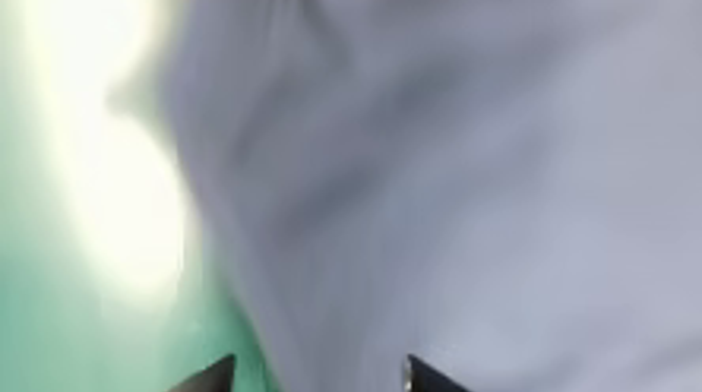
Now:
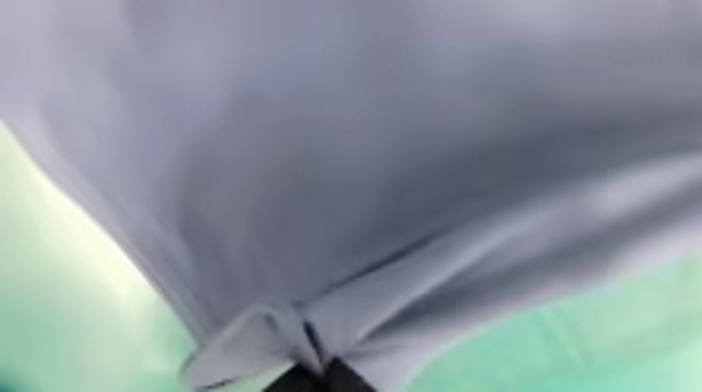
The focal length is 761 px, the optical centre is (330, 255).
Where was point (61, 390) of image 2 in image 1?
out of view
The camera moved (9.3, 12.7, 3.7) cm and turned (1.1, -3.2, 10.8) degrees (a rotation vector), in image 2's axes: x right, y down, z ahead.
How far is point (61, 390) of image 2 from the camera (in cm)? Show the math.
Match in image 1: out of view, so can't triangulate
Depth by eye ≈ 31.5 cm
